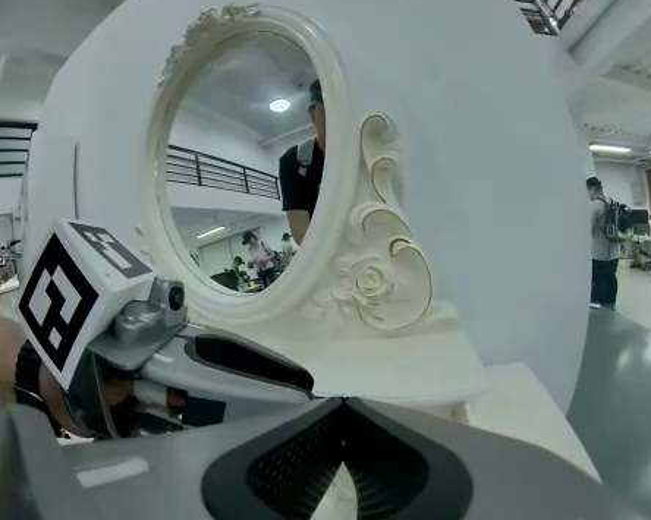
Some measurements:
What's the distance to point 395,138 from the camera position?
29.2cm
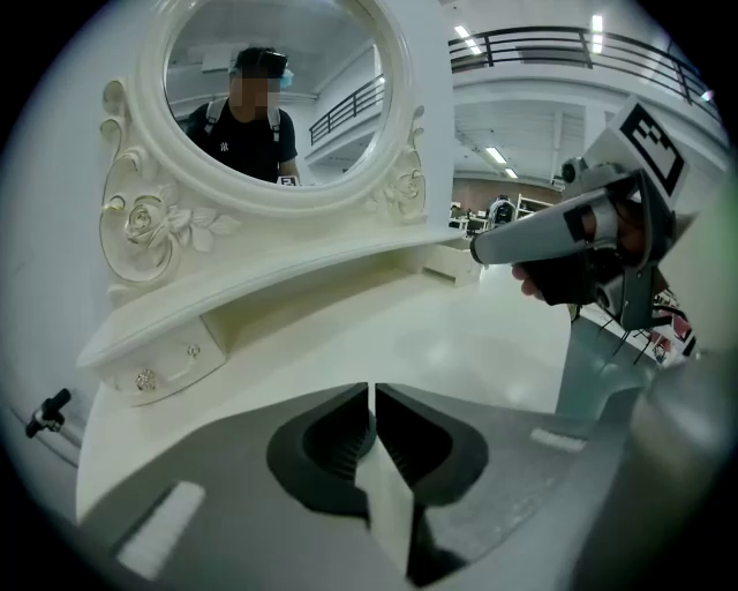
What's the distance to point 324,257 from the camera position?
21.4cm
